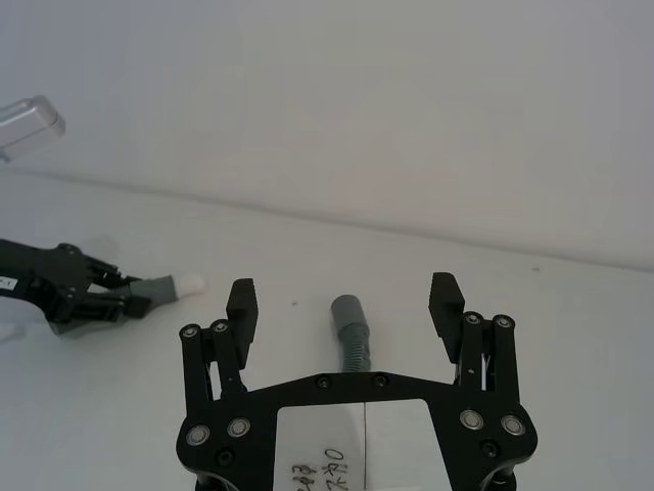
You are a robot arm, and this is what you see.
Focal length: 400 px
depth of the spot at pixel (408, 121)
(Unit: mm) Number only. 401
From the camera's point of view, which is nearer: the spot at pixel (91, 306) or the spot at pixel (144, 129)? spot at pixel (91, 306)
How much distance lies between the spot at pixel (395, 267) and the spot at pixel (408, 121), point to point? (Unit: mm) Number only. 150
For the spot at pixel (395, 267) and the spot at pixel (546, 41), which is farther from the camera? spot at pixel (395, 267)
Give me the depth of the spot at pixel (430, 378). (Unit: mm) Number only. 314
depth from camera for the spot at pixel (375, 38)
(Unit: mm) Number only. 363
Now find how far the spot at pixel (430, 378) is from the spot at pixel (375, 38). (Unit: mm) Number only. 300
